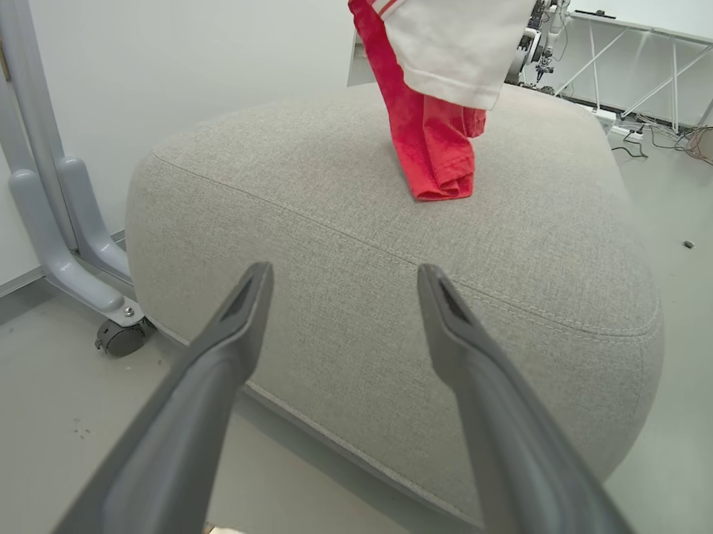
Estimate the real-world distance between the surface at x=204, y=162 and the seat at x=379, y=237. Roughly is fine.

Around 19 cm.

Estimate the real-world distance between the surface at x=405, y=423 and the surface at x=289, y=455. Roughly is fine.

Around 22 cm.

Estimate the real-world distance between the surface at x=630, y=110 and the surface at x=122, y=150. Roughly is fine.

Around 317 cm.

